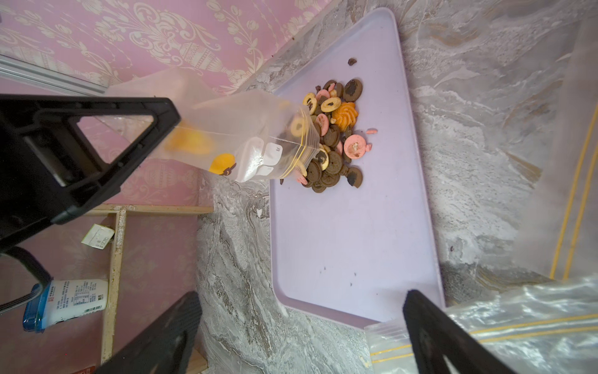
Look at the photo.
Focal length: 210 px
> In the approach direction, what's the distance between the fingertips and the lilac tray located at <353, 250> in cm? No need to be exact. Just the number.
15
> Quick one: depth of the ziploc bag located at <246, 135> in cm? No need to be exact. Just the number.
20
> the move, not forward, that aims the claw at the ziploc bag located at <246, 135> in cm? No need to be exact. Just the number. Positive means right and up.
-5, 4
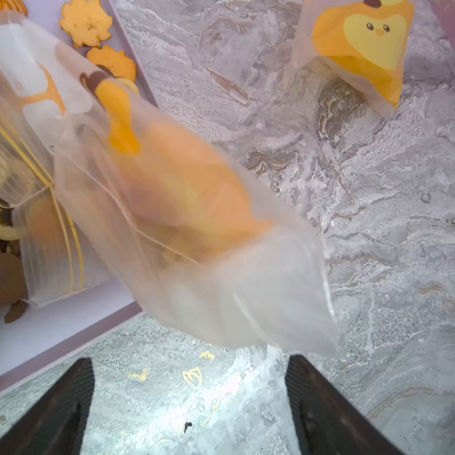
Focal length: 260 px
> In the approach direction, what's the distance between the fingertips and the ziploc bag located at <355, 33> in cm? No need to be exact. Just the number.
22
> Quick one: depth of the tray located at <64, 334> in cm? No need to be exact. Just the number.
19
> the move, not forward, that aims the claw at the ziploc bag located at <355, 33> in cm? No need to be exact. Just the number. Count right and up as positive.
15, 13
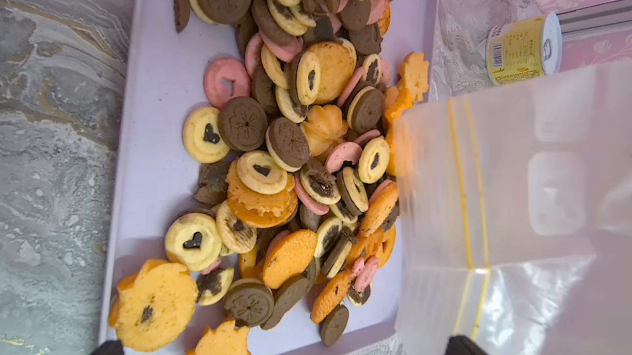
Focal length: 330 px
> In the approach direction, what's the distance between the fingertips and the lilac tray located at <158, 172> in cm? No need to be exact. Just the number.
10
> the move, not forward, that aims the claw at the lilac tray located at <158, 172> in cm? No need to be exact. Just the number. Use signs: + is right and up.
-7, 0
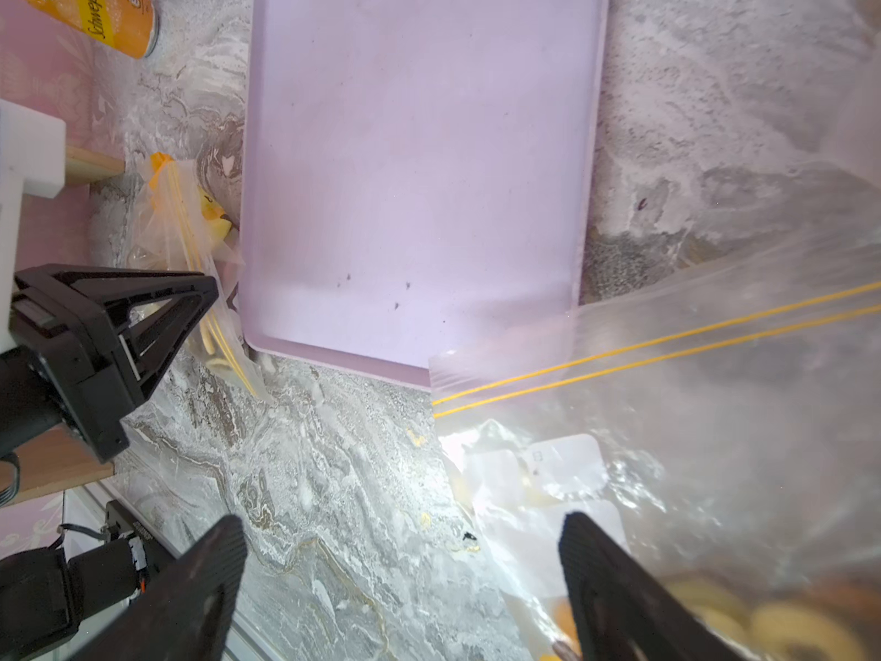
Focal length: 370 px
> In the approach direction, what's the distance between the fingertips and the lilac tray located at <420, 111> in cm? No need to be exact. Just the number.
20
> the move, not forward, that aims the claw at the lilac tray located at <420, 111> in cm? No need to be exact. Just the number. Use signs: + is right and up.
1, 10
